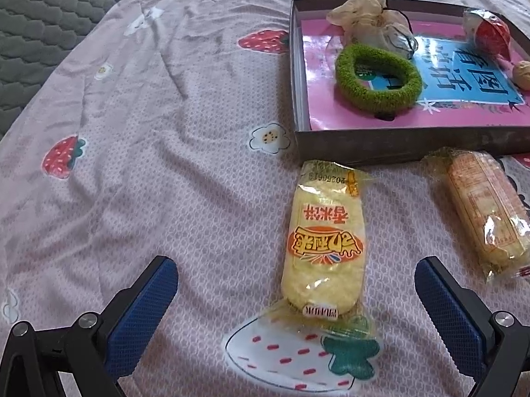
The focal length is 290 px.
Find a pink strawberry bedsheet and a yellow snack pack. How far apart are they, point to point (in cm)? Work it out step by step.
Pink strawberry bedsheet: at (155, 144), depth ≈ 21.2 cm
Yellow snack pack: at (325, 243), depth ≈ 13.6 cm
Gap across the image ≈ 14.3 cm
Depth gap = 21.2 - 13.6 = 7.6 cm
Straight-line distance = √(gap across the image² + depth gap²) = √(14.3² + 7.6²) = 16.2 cm
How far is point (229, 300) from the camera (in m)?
0.140
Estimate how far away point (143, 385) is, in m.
0.106
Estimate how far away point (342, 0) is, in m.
0.302
